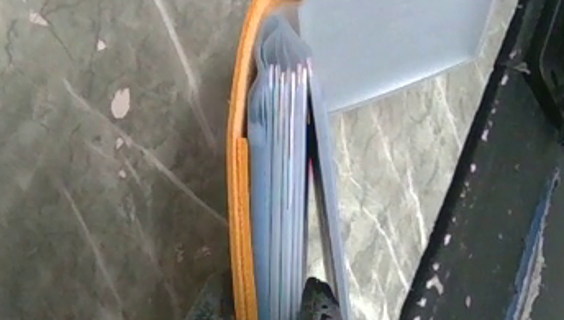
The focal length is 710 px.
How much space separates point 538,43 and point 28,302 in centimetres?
29.4

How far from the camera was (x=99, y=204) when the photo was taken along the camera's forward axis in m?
0.179

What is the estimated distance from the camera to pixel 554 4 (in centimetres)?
38.4

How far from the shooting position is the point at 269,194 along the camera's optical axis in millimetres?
125

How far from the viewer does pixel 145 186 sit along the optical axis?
19.0 cm

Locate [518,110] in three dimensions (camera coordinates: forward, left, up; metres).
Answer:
(0.352, -0.119, 0.024)

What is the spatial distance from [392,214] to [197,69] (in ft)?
0.329

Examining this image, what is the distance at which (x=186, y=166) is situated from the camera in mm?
201

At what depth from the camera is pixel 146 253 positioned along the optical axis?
0.614 ft

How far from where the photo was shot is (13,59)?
0.169 meters

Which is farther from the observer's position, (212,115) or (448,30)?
(212,115)

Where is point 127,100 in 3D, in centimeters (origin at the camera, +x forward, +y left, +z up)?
(19.0, 4.1, 1.5)

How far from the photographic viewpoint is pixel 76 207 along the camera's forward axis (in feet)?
0.573

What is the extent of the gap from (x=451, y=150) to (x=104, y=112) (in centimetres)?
16.9

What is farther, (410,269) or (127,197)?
(410,269)

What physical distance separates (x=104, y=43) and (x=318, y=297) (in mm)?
97

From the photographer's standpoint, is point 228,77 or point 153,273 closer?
point 153,273

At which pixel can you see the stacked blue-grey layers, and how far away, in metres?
(282, 179), 0.126 metres
